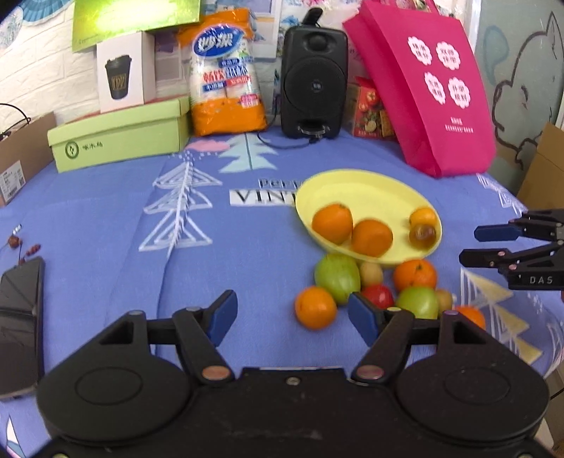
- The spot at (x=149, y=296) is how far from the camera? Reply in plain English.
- It's about 19.4 cm away.
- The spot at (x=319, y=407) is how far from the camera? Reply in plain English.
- It's about 4.7 cm away.
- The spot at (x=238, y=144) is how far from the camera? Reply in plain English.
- It's about 45.4 cm away.
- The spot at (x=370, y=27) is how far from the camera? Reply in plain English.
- It's about 40.4 cm away.
